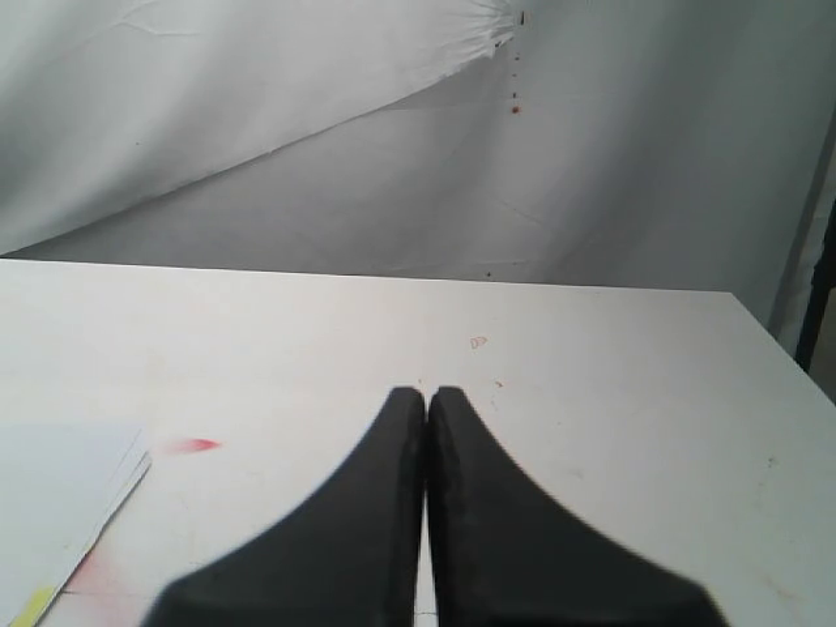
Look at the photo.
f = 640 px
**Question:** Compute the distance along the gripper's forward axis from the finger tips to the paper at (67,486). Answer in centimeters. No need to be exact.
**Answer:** 22

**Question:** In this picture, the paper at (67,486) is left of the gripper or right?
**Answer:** left

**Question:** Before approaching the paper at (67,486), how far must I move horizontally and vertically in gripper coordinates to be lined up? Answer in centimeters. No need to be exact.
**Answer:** left: 21, down: 17

